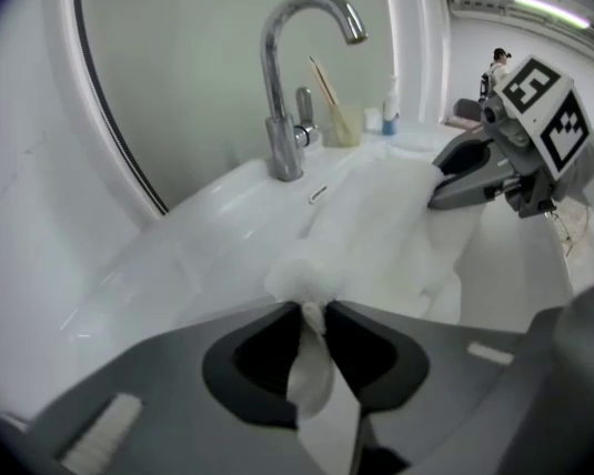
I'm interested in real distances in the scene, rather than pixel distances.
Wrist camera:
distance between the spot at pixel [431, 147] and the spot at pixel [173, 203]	0.674 metres
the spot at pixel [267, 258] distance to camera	0.193 metres
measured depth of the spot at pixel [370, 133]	0.399 metres
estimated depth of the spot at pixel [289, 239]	0.215 metres
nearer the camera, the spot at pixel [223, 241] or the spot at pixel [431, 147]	The spot at pixel [223, 241]
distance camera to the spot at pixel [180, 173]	0.325 metres
